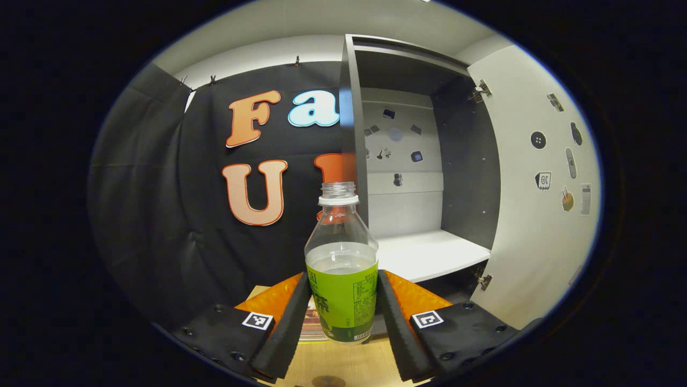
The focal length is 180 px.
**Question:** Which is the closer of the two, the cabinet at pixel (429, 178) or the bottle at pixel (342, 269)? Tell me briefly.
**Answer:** Pretty sure it's the bottle.

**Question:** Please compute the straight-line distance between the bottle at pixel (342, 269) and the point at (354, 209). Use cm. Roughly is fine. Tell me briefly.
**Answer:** Close to 5 cm.

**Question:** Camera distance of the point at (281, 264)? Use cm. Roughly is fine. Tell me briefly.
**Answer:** Looks like 72 cm.

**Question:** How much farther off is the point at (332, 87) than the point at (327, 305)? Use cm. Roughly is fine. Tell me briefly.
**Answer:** Something like 62 cm.

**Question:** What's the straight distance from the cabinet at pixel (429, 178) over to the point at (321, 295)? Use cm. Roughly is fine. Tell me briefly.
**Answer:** They're about 57 cm apart.

